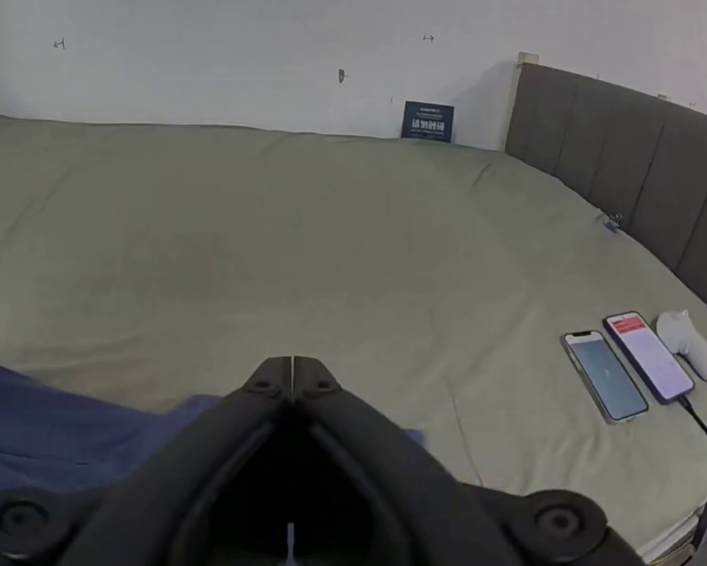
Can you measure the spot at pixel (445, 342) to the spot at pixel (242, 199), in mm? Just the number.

427

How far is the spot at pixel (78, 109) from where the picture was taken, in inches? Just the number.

39.2

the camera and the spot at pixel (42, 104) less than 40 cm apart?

no

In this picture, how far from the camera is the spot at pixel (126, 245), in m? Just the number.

0.487

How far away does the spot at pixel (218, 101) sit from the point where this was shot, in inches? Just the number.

42.2

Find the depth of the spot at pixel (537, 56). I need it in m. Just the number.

1.058

